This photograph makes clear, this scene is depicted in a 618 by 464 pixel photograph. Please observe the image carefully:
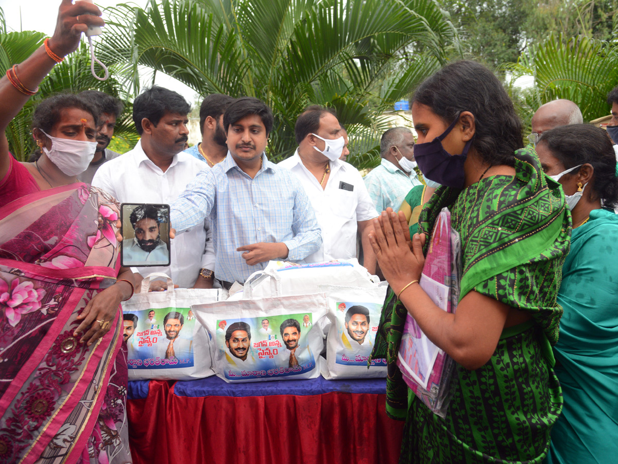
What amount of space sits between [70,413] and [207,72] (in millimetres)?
4455

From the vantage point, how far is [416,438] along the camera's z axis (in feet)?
5.38

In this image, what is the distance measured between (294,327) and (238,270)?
2.23 ft

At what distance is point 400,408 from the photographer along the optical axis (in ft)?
5.63

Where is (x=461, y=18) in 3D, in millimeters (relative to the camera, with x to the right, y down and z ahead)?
(5337, -7443, 15625)

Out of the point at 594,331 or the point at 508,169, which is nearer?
the point at 508,169

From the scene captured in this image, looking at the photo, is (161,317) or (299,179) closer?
(161,317)

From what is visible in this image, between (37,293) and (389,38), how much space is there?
16.8 ft

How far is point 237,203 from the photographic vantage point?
2.66 metres

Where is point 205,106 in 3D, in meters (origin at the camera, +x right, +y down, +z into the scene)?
(-0.91, -1.10, 3.93)

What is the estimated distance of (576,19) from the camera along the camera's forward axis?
15.5 meters

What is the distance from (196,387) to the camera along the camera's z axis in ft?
6.93

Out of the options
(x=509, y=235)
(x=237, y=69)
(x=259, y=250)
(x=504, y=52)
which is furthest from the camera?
(x=504, y=52)

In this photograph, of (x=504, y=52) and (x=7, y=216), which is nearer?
(x=7, y=216)

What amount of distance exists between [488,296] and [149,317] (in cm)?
162

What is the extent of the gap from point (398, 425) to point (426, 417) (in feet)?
1.98

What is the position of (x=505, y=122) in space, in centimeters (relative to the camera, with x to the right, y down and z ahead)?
(57, -32, 129)

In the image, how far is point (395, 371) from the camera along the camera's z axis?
5.47 feet

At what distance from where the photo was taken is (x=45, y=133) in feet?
6.19

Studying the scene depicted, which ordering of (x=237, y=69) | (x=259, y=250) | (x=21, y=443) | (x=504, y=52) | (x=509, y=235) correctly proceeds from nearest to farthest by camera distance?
(x=509, y=235) → (x=21, y=443) → (x=259, y=250) → (x=237, y=69) → (x=504, y=52)

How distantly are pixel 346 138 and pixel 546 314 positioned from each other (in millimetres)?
3576

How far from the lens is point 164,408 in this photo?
83.0 inches

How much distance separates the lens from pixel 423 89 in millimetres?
1363
